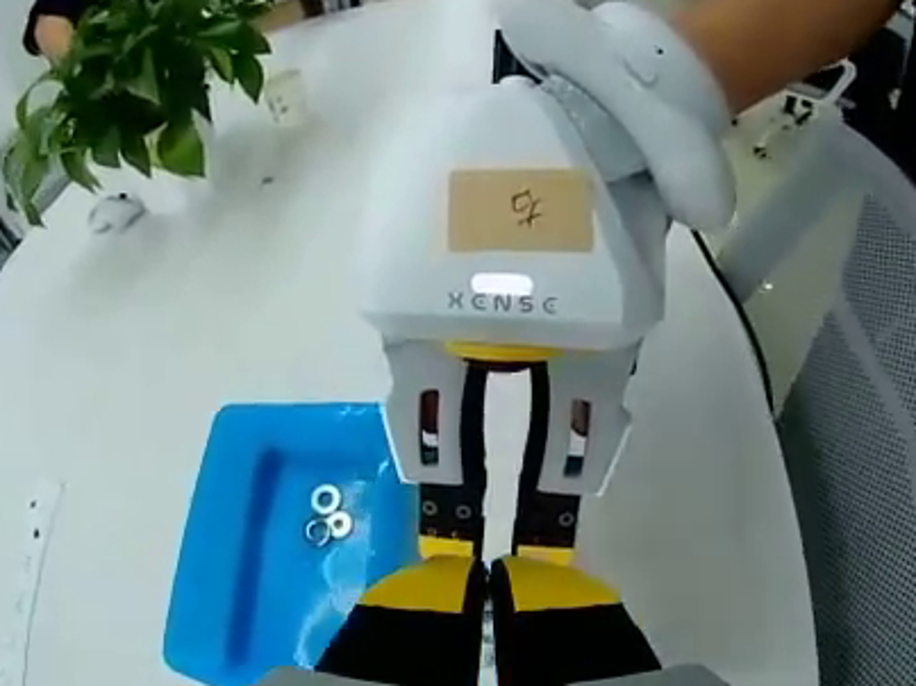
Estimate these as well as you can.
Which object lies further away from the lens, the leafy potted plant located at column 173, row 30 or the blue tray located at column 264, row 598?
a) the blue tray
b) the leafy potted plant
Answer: b)
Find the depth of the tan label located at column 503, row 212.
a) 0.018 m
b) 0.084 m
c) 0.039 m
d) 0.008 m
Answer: b)
